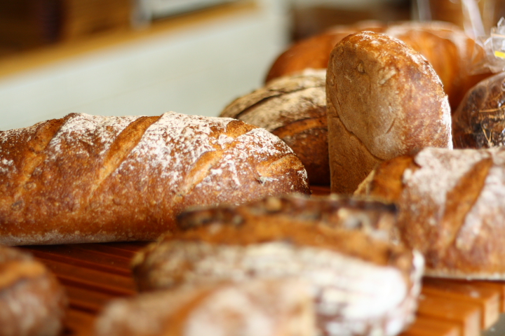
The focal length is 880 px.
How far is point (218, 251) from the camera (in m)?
0.680
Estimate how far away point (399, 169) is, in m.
0.811
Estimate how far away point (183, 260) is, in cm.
68.9
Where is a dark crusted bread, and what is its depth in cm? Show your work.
Pixel: (381, 106)
Opposite edges: (351, 192), (398, 40)
Span in the image = √((398 - 351)² + (192 - 40)²) = 159 px
True span ≈ 16.0 cm
Distance from the camera = focal length · true span / span in the image = 880 · 16.0 / 159 = 88.6 cm
